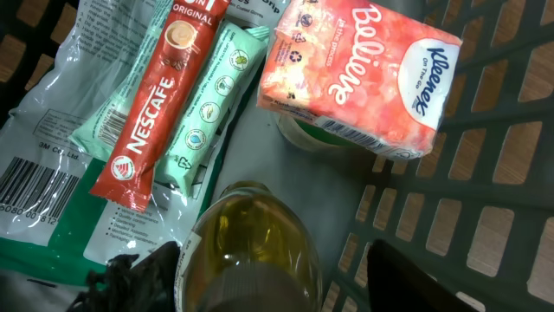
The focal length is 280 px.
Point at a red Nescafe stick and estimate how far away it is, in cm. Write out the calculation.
Location: (160, 96)
Opposite edges: (139, 88), (183, 106)
Span in pixels = sqrt((183 - 139)**2 + (106 - 88)**2) = 48 px
Real span ~ 2.6 cm
Distance = focal length * real span / span in pixels = 280 * 2.6 / 48 = 15.2 cm
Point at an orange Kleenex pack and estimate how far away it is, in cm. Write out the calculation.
Location: (359, 73)
Opposite edges: (269, 47), (446, 99)
Span in pixels = sqrt((446 - 269)**2 + (99 - 47)**2) = 184 px
Real span ~ 7.2 cm
Distance = focal length * real span / span in pixels = 280 * 7.2 / 184 = 11.0 cm
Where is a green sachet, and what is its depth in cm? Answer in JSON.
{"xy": [209, 104], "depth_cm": 17.2}
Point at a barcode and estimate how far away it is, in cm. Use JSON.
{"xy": [35, 191], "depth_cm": 16.9}
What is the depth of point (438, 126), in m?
0.112
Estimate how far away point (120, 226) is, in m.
0.185
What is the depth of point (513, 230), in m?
0.101
